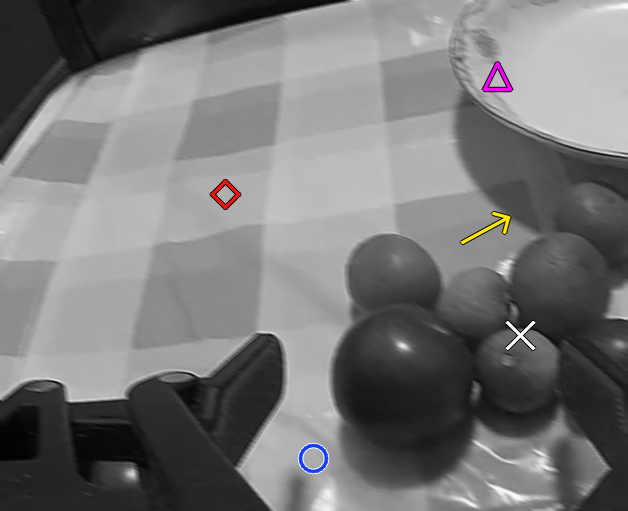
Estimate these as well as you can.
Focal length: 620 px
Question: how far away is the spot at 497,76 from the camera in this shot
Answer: The camera is 26.1 cm from the spot at 497,76.

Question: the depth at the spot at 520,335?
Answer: It's 17.2 cm away.

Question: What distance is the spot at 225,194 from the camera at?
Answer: The spot at 225,194 sits about 28.5 cm away.

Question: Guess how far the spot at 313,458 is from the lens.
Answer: The depth is 18.8 cm.

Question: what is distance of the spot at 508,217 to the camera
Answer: The depth is 23.0 cm.

